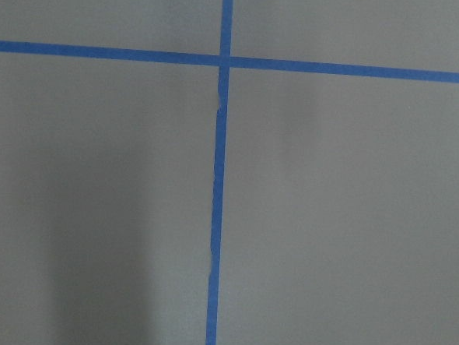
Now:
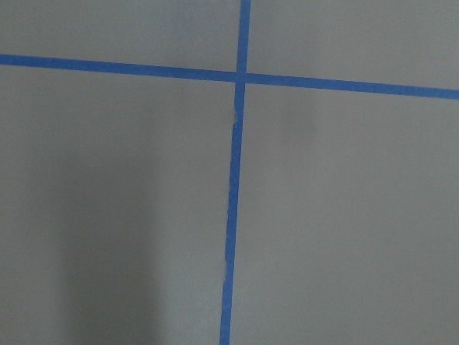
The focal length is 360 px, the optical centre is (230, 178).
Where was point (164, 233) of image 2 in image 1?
[147, 224]
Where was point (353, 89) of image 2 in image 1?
[342, 72]
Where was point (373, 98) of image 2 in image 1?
[362, 82]
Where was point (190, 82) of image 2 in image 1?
[171, 67]
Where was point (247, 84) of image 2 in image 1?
[231, 68]
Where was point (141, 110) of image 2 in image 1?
[120, 97]
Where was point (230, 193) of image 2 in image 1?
[215, 182]
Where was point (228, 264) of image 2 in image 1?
[214, 255]
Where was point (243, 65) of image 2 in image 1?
[226, 48]
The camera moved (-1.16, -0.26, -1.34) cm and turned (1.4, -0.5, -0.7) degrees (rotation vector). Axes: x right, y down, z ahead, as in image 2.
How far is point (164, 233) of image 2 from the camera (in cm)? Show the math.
In image 1: (147, 224)
Lens distortion: small
With the camera's turn undone = (147, 224) rotated by (-1.4, 0.5, 0.7) degrees = (149, 232)
Shift in x = 149 − 164 = -15 px
Pixels from centre = 149 − 230 = -81 px
Depth = (focal length × move right − pixels from centre × move ahead) / shift = (360 × (-1.16) − (-81) × (-1.34)) / (-15) = (-417.6 − 108.54) / (-15) = -526.14 / (-15) = 35.1 cm
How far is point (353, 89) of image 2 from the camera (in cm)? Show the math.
In image 1: (342, 72)
Lens distortion: small
With the camera's turn undone = (342, 72) rotated by (-1.4, 0.5, 0.7) degrees = (346, 83)
Shift in x = 346 − 353 = -7 px, too small to triangulate
Depth by eye ≈ 36.5 cm
